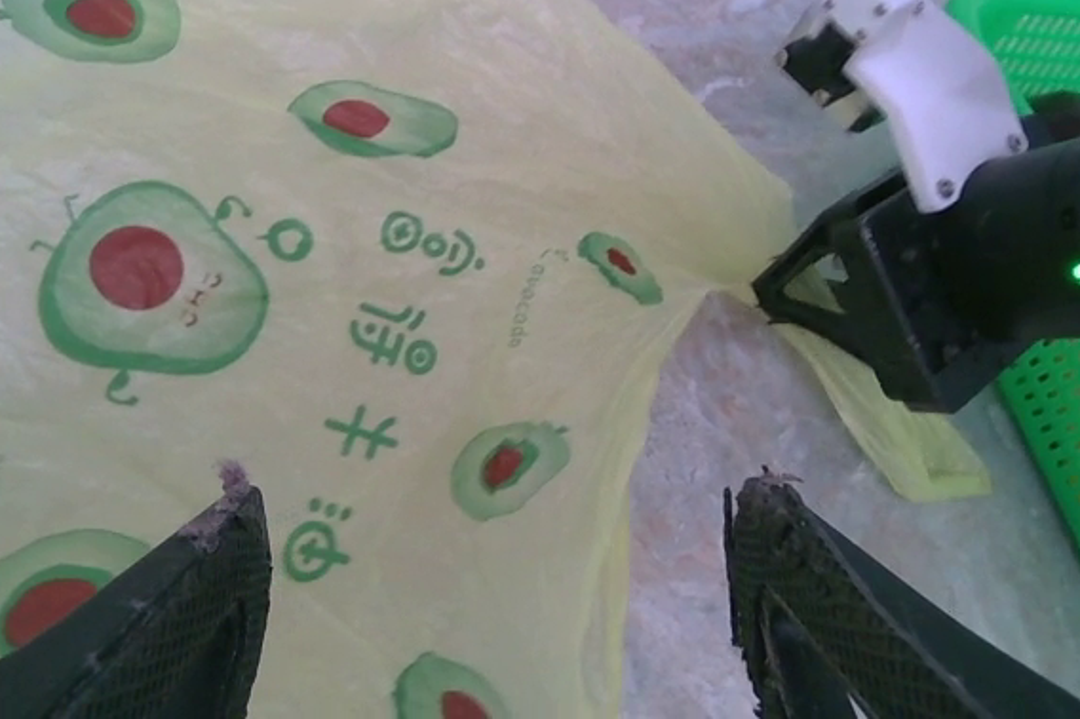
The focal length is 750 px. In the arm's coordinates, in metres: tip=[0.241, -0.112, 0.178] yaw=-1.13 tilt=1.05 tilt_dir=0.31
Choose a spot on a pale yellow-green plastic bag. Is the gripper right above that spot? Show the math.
Pale yellow-green plastic bag: pixel (305, 194)
Spot straight below the gripper: (383, 638)
Offset right in the picture ≈ -0.042 m
Offset up in the picture ≈ 0.146 m
Picture right, in the arm's axes = (cos(yaw), sin(yaw)) = (cos(-1.13), sin(-1.13)) = (0.427, -0.904)
Picture up, in the arm's axes = (-sin(yaw), cos(yaw)) = (0.904, 0.427)
Move = offset right × picture right + offset up × picture up = -0.042 × (0.427, -0.904) + 0.146 × (0.904, 0.427) = (0.114, 0.100) m
New position = tip + move = (0.241, -0.112) + (0.114, 0.100) = (0.355, -0.012) m
Distance to move = √(0.114² + 0.100²) = 0.152 m
Lined up (within 0.02 m)? 0.152 ≥ 0.02, so no
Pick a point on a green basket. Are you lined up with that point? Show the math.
Green basket: pixel (1035, 19)
Spot straight below the gripper: (383, 638)
Offset right in the picture ≈ 0.293 m
Offset up in the picture ≈ 0.271 m
Picture right, in the arm's axes = (cos(yaw), sin(yaw)) = (cos(-1.13), sin(-1.13)) = (0.427, -0.904)
Picture up, in the arm's axes = (-sin(yaw), cos(yaw)) = (0.904, 0.427)
Move = offset right × picture right + offset up × picture up = 0.293 × (0.427, -0.904) + 0.271 × (0.904, 0.427) = (0.370, -0.149) m
New position = tip + move = (0.241, -0.112) + (0.370, -0.149) = (0.611, -0.261) m
Distance to move = √(0.370² + (-0.149)²) = 0.399 m
Lined up (within 0.02 m)? 0.399 ≥ 0.02, so no
